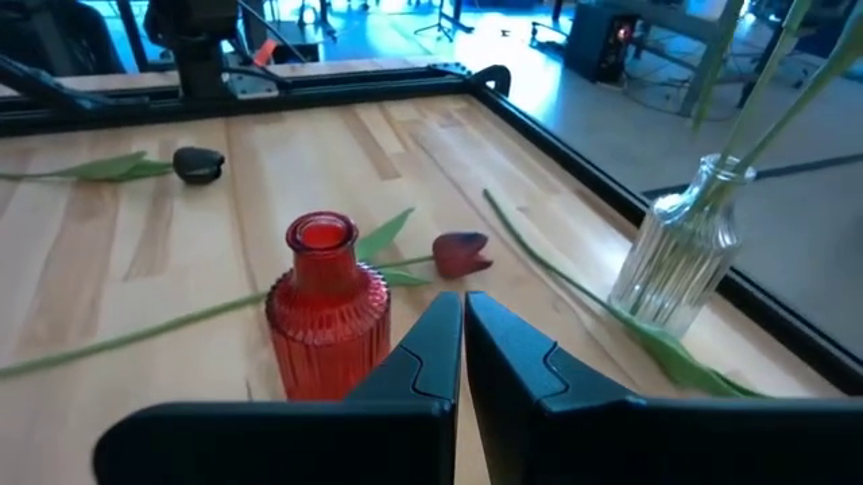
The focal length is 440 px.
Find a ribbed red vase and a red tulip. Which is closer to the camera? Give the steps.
Ribbed red vase: pixel (328, 298), depth ~ 18.9 cm
Red tulip: pixel (456, 247), depth ~ 33.2 cm
Depths: 18.9 < 33.2
Closer: ribbed red vase
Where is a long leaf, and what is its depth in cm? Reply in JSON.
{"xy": [375, 241], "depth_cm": 35.1}
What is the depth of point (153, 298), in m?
0.311
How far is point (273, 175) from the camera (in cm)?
44.9
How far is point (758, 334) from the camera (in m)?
0.323
